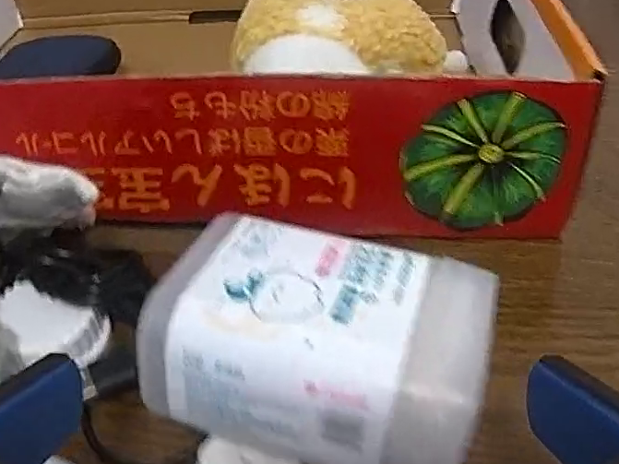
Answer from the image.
After turning this image a quarter turn clockwise, is the white glove below or above the yellow plush toy?
=> Above
If the white plastic jar and the white glove traded places, would the white glove then be on the right or left of the white plastic jar in the photo?
=> Right
Turn the image a quarter turn anticlockwise: which of the white plastic jar or the yellow plush toy is then nearer the left-hand edge?
=> The yellow plush toy
Suppose the white plastic jar got nudged directly away from the white lid. Would it move to the left or right in the image?
=> Right
If the image is split into two equal columns numbered 0 and 1 from the left, which holds the white lid, column 0 or column 1?
=> Column 0
When painting this scene from back to front, would the yellow plush toy be painted before the white glove?
=> Yes
